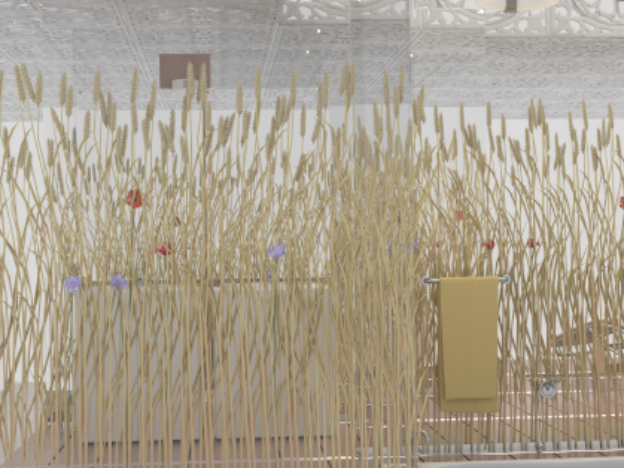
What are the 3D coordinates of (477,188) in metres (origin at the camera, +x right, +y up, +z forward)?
(0.80, 0.22, 6.37)

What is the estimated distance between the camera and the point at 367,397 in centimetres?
507

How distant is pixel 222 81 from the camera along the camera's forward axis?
5.04 meters

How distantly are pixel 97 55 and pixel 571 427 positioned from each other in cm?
296

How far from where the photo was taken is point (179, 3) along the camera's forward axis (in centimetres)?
503

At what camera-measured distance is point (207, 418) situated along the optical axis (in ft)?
16.5

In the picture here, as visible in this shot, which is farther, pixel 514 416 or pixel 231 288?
pixel 514 416

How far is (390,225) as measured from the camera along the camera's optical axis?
5.08 m

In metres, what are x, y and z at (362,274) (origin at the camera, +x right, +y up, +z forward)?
(0.20, -0.16, 5.07)

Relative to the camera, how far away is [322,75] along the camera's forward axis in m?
5.07

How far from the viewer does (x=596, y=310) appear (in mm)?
6407

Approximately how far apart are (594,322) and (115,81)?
108 inches

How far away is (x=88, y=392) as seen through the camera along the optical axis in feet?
16.4

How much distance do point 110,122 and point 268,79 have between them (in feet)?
2.03

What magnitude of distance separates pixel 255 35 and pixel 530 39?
187cm

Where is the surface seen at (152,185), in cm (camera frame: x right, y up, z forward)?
(-60, 18, 502)

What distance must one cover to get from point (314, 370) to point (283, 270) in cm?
40

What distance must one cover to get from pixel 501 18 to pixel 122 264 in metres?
2.43

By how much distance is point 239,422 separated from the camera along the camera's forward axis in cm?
503

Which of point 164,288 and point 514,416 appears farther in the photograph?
point 514,416

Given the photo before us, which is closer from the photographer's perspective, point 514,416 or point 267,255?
point 267,255
